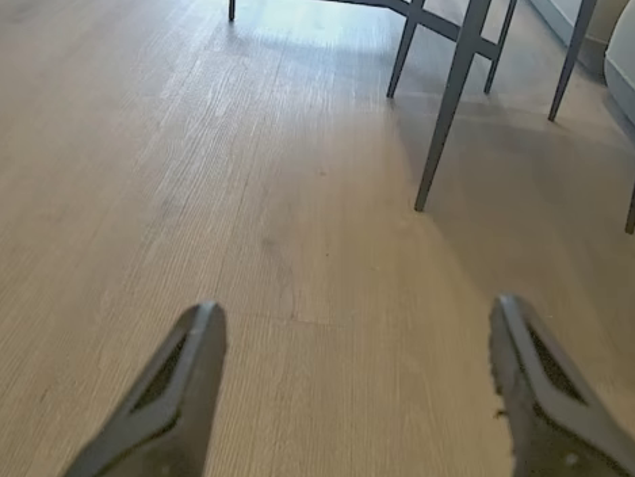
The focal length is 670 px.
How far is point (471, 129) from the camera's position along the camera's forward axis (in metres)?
1.410

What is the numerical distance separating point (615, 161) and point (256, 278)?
876mm

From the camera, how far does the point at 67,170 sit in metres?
1.109

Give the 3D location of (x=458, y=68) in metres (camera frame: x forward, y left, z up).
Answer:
(1.042, -0.226, 0.274)

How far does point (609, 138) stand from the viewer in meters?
1.465

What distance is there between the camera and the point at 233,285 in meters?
0.907

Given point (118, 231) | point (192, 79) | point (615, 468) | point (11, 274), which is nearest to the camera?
point (615, 468)

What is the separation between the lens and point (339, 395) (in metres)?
0.765

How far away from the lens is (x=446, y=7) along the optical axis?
6.420 feet

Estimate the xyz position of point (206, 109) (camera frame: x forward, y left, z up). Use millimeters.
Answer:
(1355, 221, 263)

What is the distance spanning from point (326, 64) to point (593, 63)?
0.759 m

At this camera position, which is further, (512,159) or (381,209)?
(512,159)

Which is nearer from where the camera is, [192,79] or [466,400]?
[466,400]

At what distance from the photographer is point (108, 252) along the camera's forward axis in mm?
945

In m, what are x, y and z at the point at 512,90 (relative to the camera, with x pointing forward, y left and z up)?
(1.637, -0.495, 0.379)

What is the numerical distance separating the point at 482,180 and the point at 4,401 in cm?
86.3

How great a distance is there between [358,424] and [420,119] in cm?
85.4

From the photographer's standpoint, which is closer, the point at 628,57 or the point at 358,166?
the point at 358,166

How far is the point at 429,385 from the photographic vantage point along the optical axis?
788 millimetres

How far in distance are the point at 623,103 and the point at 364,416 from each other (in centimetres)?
118.9

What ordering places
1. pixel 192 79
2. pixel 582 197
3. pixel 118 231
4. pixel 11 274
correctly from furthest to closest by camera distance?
pixel 192 79 → pixel 582 197 → pixel 118 231 → pixel 11 274

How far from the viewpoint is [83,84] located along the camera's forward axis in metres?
1.379

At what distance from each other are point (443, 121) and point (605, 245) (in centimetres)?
35.1
